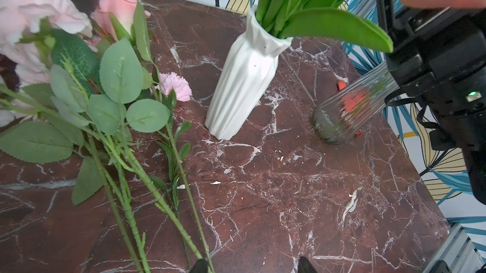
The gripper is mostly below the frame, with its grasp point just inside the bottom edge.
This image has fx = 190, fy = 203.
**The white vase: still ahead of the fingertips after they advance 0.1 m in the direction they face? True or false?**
true

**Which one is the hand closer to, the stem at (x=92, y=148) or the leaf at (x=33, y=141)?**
the stem

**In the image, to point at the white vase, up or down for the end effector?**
up

